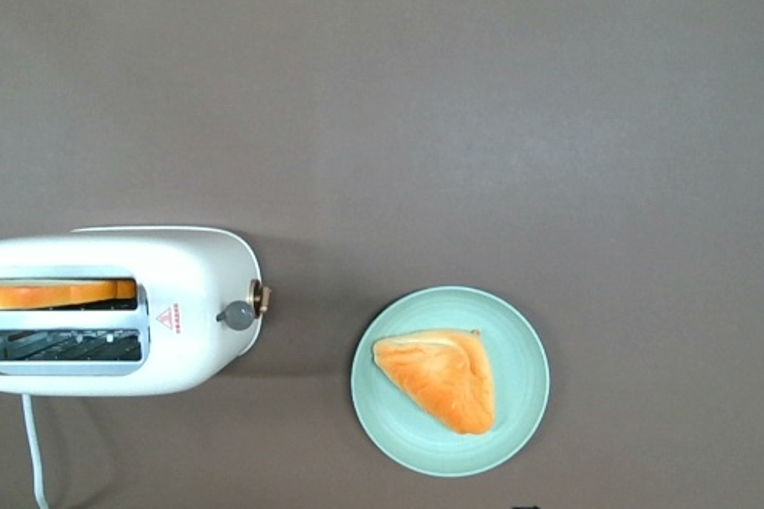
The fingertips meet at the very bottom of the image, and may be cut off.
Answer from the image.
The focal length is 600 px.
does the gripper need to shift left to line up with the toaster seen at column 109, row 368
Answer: yes
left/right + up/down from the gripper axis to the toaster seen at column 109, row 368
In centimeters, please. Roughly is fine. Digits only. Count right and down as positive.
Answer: (-21, 4)
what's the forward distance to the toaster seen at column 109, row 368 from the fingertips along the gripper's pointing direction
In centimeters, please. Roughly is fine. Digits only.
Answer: 32
